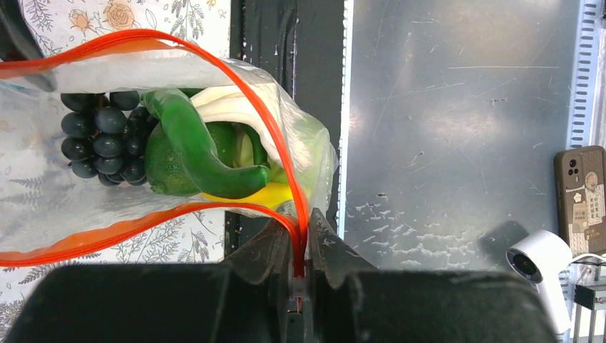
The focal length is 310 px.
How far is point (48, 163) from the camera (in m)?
0.32
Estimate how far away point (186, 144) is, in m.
0.14
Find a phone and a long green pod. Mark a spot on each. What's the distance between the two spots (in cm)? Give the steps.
Phone: at (579, 189), depth ≈ 43.0 cm
Long green pod: at (189, 136), depth ≈ 14.0 cm
Gap in the image plane ≈ 44.3 cm
Depth gap = 43.0 - 14.0 = 29.0 cm
Straight-line distance = sqrt(gap in the image plane^2 + depth gap^2) = sqrt(44.3^2 + 29.0^2) = 52.9 cm
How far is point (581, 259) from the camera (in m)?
0.45
